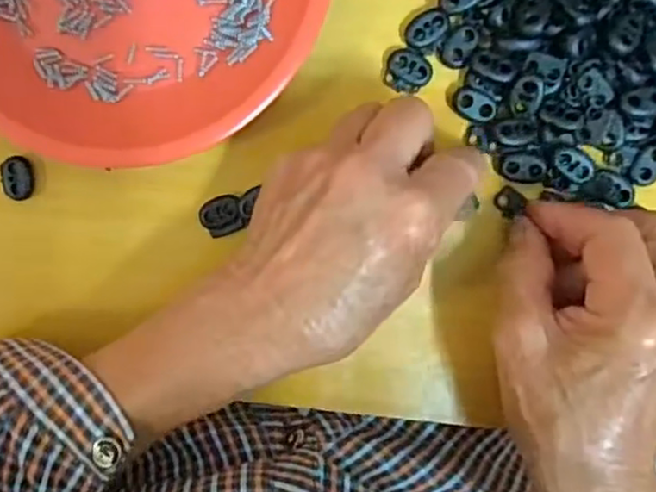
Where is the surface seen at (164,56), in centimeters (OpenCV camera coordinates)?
(-8.0, -9.2, 31.5)

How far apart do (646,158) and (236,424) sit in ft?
0.774

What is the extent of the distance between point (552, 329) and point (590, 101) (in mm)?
109

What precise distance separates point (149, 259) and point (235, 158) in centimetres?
7.2

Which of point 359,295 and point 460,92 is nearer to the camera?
point 359,295

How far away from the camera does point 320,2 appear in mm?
296

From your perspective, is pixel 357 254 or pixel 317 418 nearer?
pixel 357 254

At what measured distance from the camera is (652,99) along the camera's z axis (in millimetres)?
325

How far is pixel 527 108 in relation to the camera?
0.323 m

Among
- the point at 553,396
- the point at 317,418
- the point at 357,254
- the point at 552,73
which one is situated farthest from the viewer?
the point at 317,418

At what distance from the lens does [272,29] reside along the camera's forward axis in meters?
0.305

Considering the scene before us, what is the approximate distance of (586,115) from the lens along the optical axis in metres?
0.326

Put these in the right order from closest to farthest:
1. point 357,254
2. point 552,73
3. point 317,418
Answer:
point 357,254
point 552,73
point 317,418

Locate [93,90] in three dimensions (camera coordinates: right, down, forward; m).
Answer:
(-0.115, -0.076, 0.312)

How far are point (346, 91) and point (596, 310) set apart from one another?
14.8 centimetres

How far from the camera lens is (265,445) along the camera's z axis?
338 millimetres

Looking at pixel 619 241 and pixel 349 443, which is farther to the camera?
pixel 349 443

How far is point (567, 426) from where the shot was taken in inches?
11.06

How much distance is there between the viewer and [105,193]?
0.330 metres

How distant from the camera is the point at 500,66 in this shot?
1.042 ft

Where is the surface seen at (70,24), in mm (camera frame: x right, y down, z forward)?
(-126, -108, 309)

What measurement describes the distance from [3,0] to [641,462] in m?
0.345
